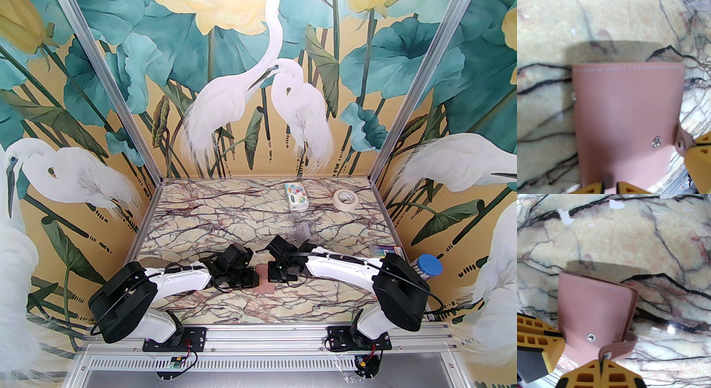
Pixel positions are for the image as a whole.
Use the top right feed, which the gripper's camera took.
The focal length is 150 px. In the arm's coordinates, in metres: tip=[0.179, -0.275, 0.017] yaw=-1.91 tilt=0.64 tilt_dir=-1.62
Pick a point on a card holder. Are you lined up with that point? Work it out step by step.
Card holder: pixel (624, 109)
Spot straight below the gripper: (602, 182)
Offset right in the picture ≈ 0.008 m
Offset up in the picture ≈ 0.050 m
Picture right, in the arm's axes = (cos(yaw), sin(yaw)) = (cos(-1.91), sin(-1.91)) = (-0.333, -0.943)
Picture up, in the arm's axes = (-sin(yaw), cos(yaw)) = (0.943, -0.333)
Move = offset right * picture right + offset up * picture up = 0.008 * (-0.333, -0.943) + 0.050 * (0.943, -0.333) = (0.044, -0.024) m
Target = tip + move = (0.179, -0.275) + (0.044, -0.024) = (0.223, -0.299) m
Distance to move = sqrt(0.044^2 + (-0.024)^2) = 0.050 m
Lined up (within 0.02 m)? 0.050 >= 0.02, so no
